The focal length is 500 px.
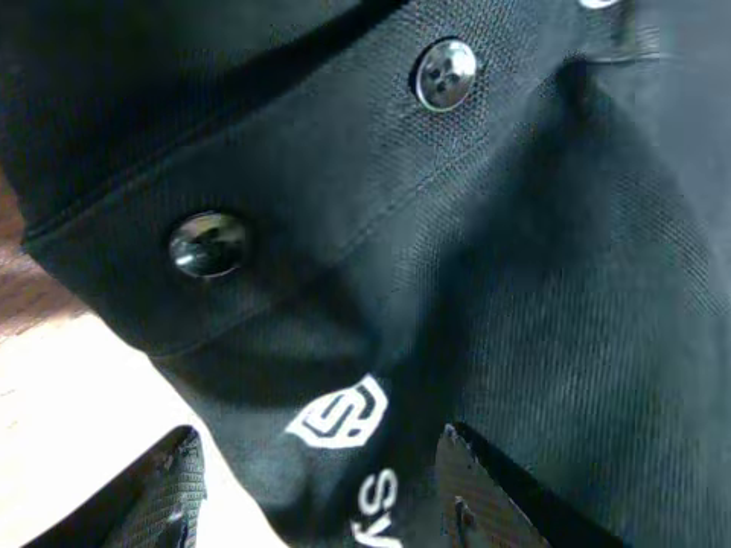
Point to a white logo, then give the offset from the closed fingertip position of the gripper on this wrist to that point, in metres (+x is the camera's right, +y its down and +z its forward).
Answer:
[341, 411], offset (0.004, -0.006, 0.007)

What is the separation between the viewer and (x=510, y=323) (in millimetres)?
109

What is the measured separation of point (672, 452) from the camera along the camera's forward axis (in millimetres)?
113

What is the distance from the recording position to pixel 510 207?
11.2 centimetres

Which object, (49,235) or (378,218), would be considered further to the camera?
(378,218)

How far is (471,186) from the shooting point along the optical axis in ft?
0.347

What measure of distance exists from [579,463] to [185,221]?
0.095 meters

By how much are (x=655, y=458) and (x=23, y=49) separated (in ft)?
0.450

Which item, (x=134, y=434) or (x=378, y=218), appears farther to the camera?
(x=134, y=434)

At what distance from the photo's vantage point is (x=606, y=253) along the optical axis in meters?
0.116

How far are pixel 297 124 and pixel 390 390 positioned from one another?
0.060 meters

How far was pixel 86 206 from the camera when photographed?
0.220ft

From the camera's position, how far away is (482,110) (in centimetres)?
9.4

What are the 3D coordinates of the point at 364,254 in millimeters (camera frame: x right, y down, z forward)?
(0, -4, 94)

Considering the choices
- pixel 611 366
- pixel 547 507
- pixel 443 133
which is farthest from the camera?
pixel 611 366

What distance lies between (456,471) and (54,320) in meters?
0.091

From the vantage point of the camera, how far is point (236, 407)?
9.2 centimetres

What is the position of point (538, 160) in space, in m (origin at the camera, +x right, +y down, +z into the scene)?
(0.039, -0.026, 0.115)
